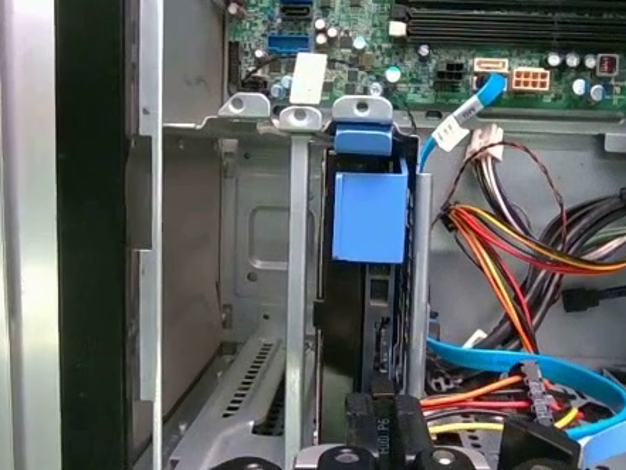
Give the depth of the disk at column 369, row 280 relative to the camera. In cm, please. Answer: ~17.0 cm
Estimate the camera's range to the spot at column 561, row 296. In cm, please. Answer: ~31.1 cm
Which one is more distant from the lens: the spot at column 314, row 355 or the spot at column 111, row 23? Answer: the spot at column 314, row 355
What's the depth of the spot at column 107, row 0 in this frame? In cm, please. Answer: ~14.6 cm
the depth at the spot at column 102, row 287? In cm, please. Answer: ~15.7 cm
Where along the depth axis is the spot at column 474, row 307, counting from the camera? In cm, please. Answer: ~31.7 cm
